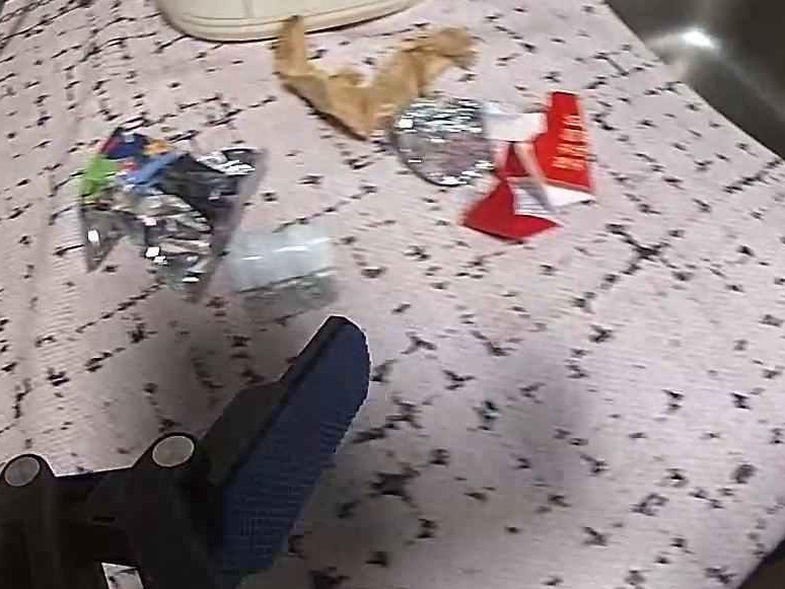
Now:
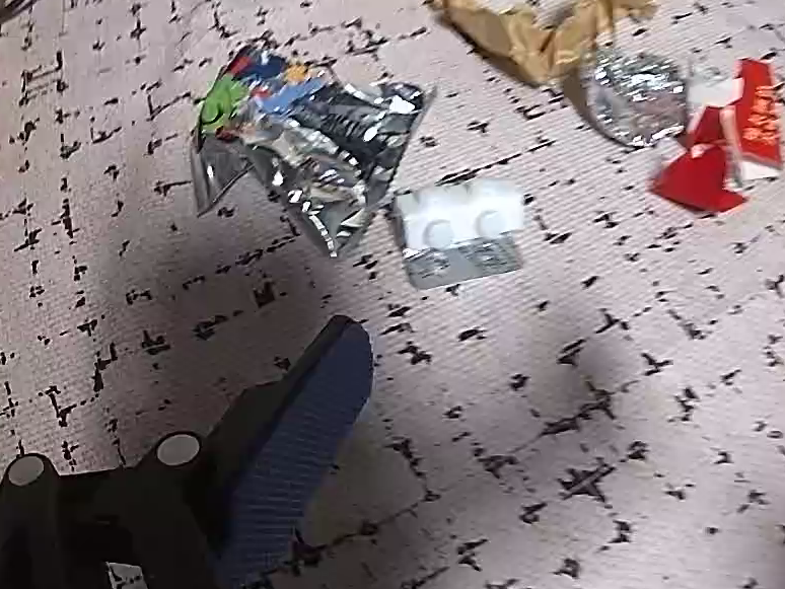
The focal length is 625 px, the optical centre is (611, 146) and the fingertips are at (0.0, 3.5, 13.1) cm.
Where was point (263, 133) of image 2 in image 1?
[128, 200]
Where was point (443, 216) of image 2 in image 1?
[265, 260]
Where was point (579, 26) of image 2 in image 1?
[394, 81]
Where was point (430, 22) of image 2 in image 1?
[278, 90]
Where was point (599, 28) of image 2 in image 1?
[420, 80]
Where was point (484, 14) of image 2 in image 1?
[312, 80]
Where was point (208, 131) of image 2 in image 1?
[87, 202]
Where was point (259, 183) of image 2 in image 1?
[134, 243]
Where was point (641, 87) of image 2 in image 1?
[440, 132]
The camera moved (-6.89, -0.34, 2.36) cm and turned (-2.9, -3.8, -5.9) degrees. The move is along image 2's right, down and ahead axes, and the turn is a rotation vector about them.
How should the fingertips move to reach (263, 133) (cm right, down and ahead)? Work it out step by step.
In image 1: (128, 200)
Lens distortion: too large to triangulate
Estimated depth ≈ 19.8 cm
Right of the camera ≈ -12.4 cm
Down from the camera ≈ -0.5 cm
Offset = (right, down, depth) − fingertips = (-12.4, -0.5, 19.8) − (0.0, 3.5, 13.1) = (-12.4, -4.0, 6.7) cm
Is that point where the fingertips would close? no
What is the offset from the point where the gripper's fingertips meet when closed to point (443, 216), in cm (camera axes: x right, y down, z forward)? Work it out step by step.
In image 1: (265, 260)
Lens distortion: too large to triangulate
Estimated depth ≈ 19.9 cm
Right of the camera ≈ -5.5 cm
Down from the camera ≈ 2.3 cm
Offset = (right, down, depth) − fingertips = (-5.5, 2.3, 19.9) − (0.0, 3.5, 13.1) = (-5.5, -1.2, 6.8) cm
Is that point where the fingertips would close? no
